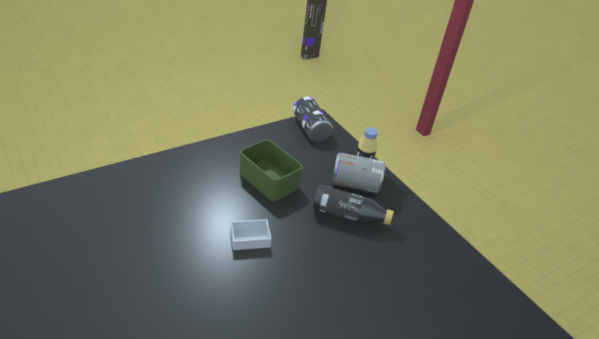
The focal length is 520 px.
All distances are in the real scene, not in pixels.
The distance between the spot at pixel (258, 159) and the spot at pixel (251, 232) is 0.230 meters.
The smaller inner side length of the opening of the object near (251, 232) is 0.050 meters.
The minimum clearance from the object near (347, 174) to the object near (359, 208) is 0.037 meters.
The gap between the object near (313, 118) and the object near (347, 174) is 0.114 meters.
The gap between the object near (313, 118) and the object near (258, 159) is 0.124 meters.
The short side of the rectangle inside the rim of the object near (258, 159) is 0.082 meters.
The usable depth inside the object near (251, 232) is 0.022 meters.
